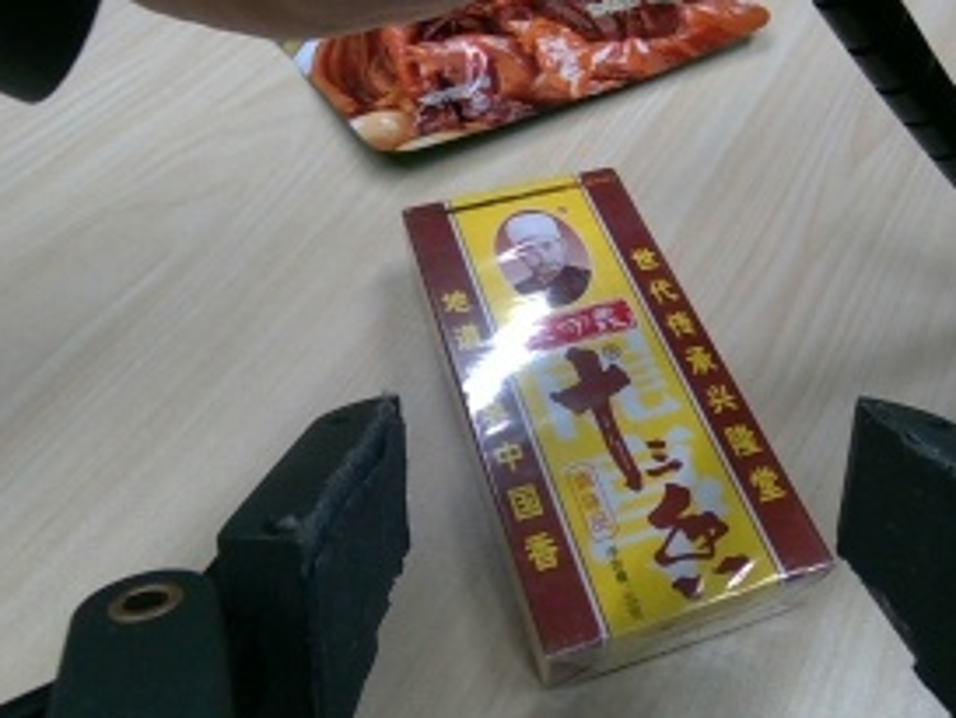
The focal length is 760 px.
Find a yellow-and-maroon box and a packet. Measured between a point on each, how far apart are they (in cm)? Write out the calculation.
Yellow-and-maroon box: at (660, 534), depth ≈ 14.7 cm
Packet: at (428, 82), depth ≈ 24.7 cm
Difference across the image ≈ 14.4 cm
Depth difference = 24.7 - 14.7 = 10.0 cm
Distance = √(difference across the image² + depth difference²) = √(14.4² + 10.0²) = 17.5 cm
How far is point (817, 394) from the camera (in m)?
0.197
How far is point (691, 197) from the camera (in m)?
0.236
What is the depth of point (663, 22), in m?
0.276
